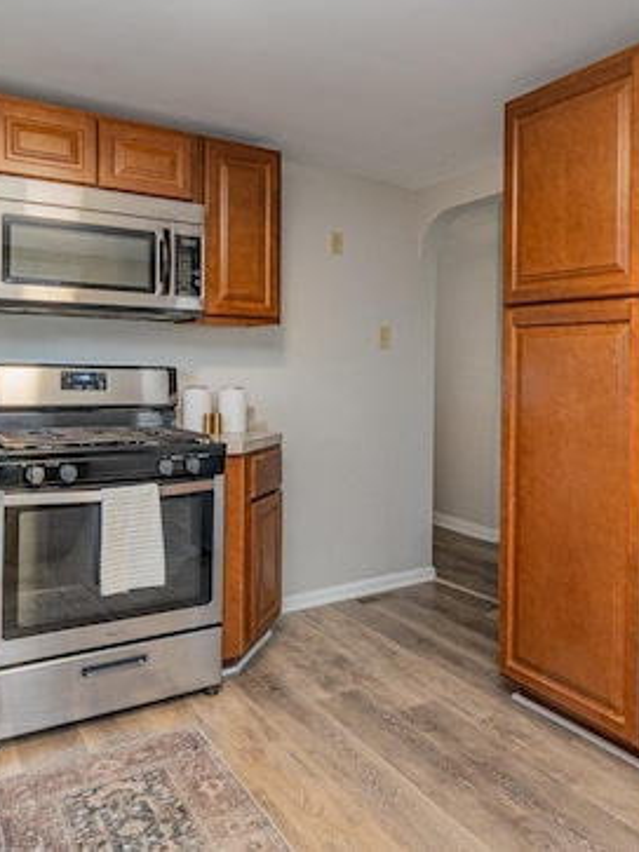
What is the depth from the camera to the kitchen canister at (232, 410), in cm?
311.9
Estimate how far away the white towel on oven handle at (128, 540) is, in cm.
245.9
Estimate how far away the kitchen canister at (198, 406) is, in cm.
314.3
